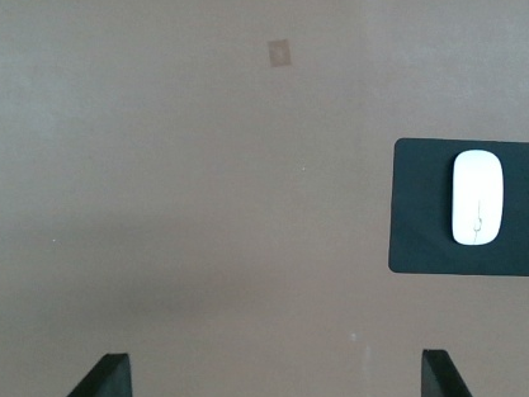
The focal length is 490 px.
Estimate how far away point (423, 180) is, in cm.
58.7
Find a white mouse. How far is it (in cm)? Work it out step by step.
Pixel: (476, 169)
Opposite edges: (477, 150), (477, 244)
Size in the image = 244 - 150 = 94 px
True size: about 11.2 cm
Depth = focal length * true size / size in the image = 490 * 11.2 / 94 = 58.4 cm
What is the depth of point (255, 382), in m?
0.60
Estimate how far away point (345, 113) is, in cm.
57.8
